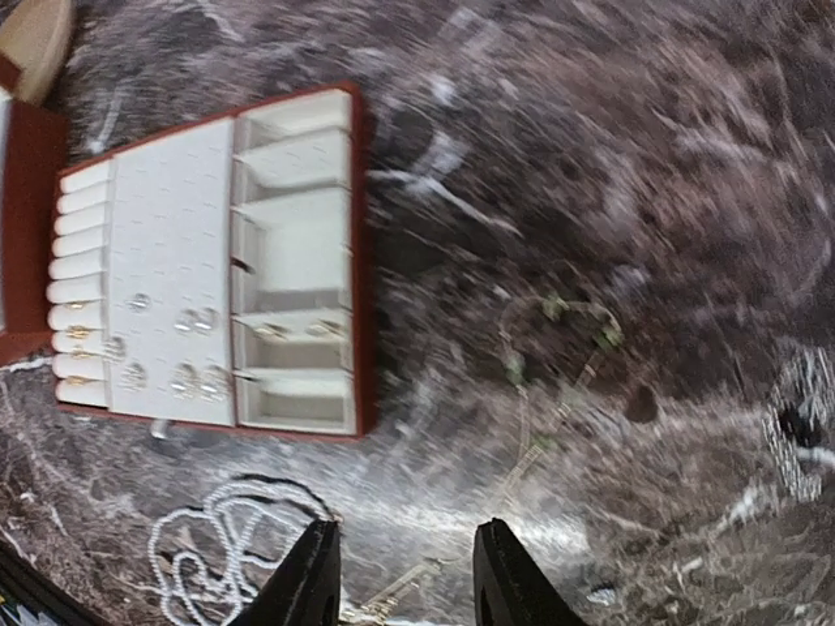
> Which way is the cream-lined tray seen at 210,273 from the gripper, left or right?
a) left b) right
a
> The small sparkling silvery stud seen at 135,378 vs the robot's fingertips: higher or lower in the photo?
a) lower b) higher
b
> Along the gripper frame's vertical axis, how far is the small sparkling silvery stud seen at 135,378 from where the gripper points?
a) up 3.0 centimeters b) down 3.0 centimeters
b
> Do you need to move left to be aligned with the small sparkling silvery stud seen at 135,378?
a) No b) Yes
b
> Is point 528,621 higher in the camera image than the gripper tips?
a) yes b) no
b
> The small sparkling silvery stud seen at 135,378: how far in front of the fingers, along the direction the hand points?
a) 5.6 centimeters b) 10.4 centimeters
b
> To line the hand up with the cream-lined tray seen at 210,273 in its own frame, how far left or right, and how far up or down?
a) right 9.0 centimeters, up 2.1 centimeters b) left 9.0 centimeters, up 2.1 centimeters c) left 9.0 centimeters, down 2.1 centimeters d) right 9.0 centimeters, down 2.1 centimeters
b
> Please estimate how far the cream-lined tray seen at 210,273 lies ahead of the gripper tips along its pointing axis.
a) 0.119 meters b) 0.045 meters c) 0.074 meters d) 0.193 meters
a
